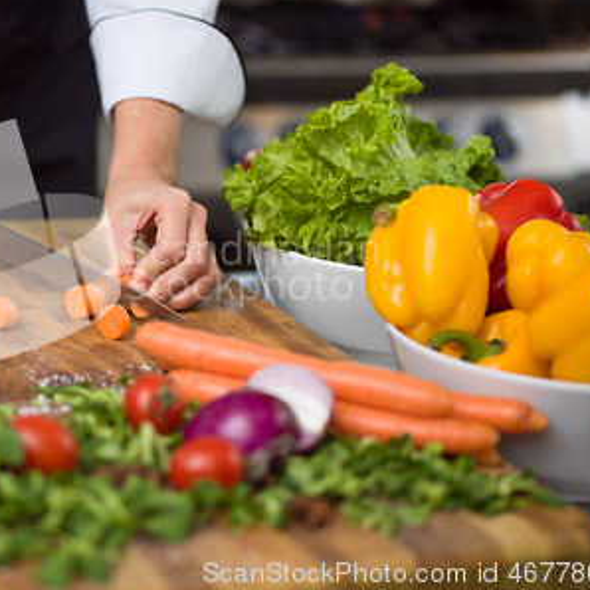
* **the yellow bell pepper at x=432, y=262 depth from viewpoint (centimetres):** 77.7
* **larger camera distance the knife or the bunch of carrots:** knife
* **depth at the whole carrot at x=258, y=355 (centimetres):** 78.4
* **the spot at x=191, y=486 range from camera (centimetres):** 68.2
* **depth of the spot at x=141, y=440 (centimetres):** 71.9
